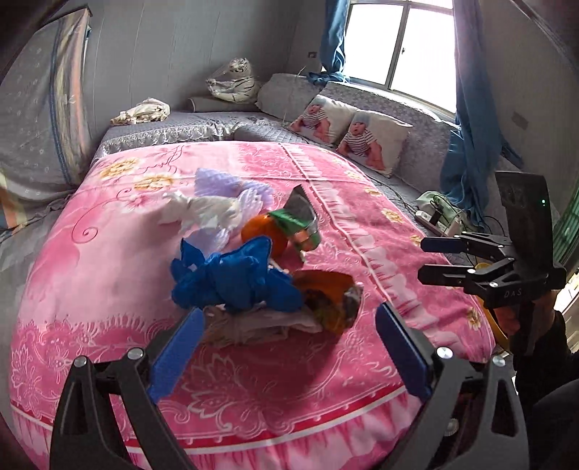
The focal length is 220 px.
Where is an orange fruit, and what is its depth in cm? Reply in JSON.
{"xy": [262, 224], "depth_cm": 25.5}
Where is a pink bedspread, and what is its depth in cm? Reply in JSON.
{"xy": [322, 400], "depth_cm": 14.6}
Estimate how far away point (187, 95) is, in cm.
169.3
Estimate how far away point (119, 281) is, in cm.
19.4
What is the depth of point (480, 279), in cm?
13.2
